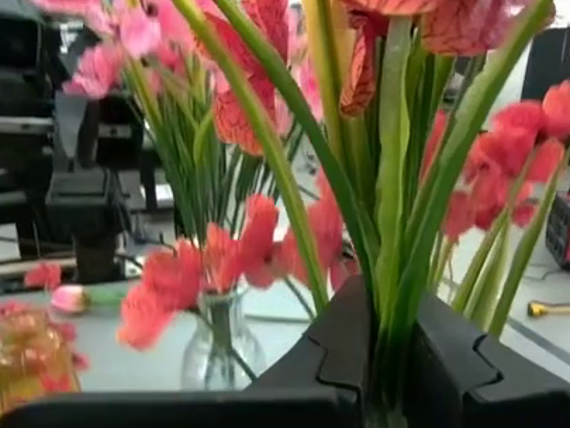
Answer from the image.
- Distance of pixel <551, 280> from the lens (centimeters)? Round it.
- 266 cm.
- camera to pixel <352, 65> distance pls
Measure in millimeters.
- 89 mm.
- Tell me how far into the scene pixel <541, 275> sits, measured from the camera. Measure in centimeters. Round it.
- 275 cm.
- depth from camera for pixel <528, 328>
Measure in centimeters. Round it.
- 216 cm.
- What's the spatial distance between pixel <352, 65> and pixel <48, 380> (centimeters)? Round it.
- 38 cm.
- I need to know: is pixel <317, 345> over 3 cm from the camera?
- Yes.
